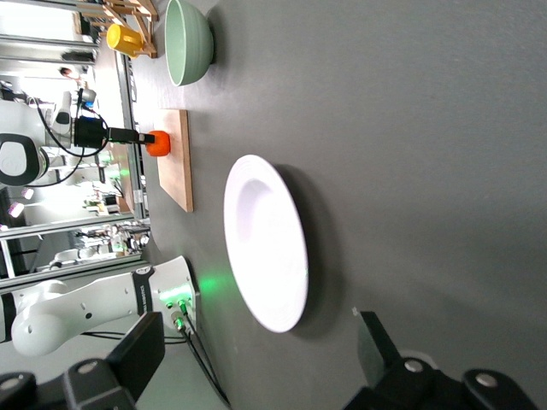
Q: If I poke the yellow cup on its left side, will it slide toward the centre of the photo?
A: yes
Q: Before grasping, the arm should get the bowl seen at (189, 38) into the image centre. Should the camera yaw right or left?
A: left
